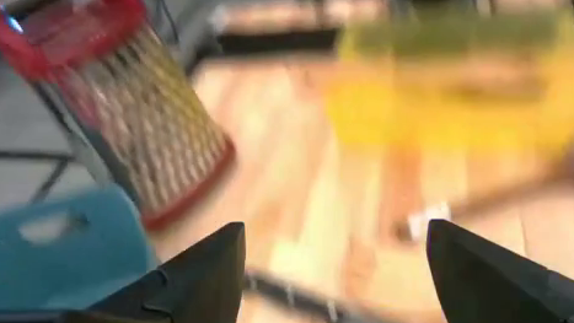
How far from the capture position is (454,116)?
1.306ft

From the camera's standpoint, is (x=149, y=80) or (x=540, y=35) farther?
(x=540, y=35)

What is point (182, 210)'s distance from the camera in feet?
1.40

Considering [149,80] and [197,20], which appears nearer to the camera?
[149,80]

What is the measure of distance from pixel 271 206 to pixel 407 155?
15.7 centimetres

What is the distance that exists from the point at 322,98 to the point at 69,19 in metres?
0.30

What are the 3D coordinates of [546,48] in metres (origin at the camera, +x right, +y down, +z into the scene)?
(0.303, -0.132, 0.450)

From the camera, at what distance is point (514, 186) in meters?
0.36

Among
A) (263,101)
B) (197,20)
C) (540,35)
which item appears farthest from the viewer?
(197,20)

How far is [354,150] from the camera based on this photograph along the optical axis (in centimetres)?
45.0

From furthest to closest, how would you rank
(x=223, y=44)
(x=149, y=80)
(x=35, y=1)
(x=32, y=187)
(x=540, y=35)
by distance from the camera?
(x=32, y=187) → (x=223, y=44) → (x=540, y=35) → (x=149, y=80) → (x=35, y=1)

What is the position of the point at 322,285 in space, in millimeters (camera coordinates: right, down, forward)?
(31, 108, 344)

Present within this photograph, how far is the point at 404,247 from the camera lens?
0.35 m

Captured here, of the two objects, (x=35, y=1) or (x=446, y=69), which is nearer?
(x=35, y=1)

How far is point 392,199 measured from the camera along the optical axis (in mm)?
390

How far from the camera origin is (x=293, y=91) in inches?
22.10

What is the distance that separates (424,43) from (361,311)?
14.00 inches

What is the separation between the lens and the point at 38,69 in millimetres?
311

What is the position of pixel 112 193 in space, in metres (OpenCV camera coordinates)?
(-0.132, 0.024, 0.308)

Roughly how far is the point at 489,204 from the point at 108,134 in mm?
351

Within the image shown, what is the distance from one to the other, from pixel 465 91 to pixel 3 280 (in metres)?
0.50

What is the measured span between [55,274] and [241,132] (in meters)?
0.26

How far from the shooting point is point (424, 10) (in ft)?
1.65
